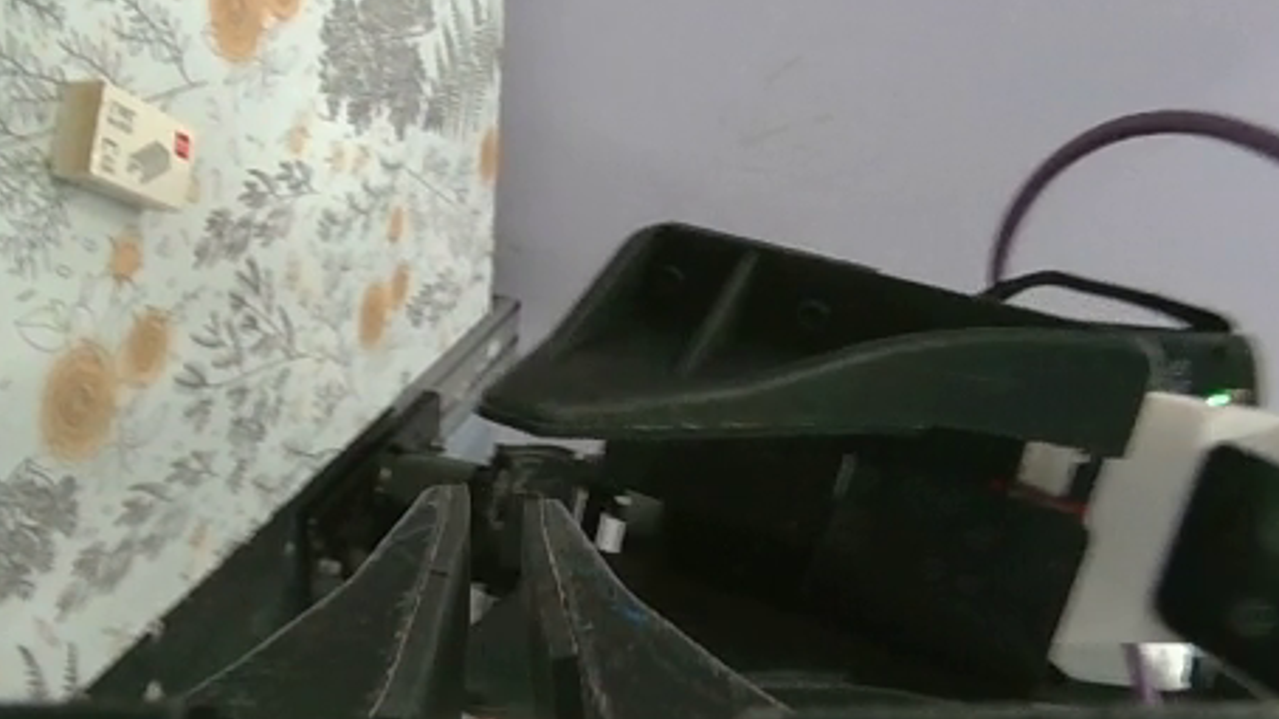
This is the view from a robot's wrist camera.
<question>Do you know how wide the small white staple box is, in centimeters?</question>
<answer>3.3 cm</answer>
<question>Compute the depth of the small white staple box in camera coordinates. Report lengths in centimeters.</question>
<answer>35.2 cm</answer>
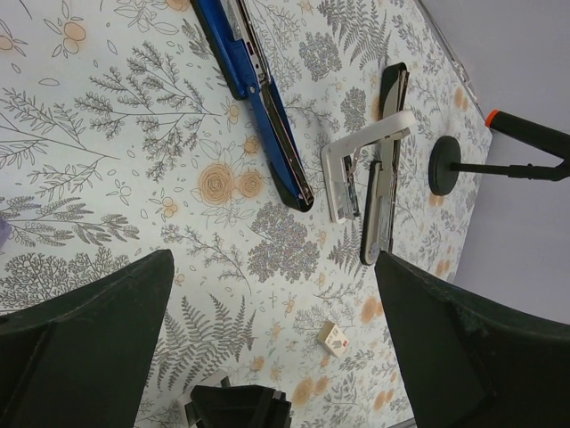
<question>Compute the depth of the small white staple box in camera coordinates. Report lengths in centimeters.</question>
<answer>48.2 cm</answer>
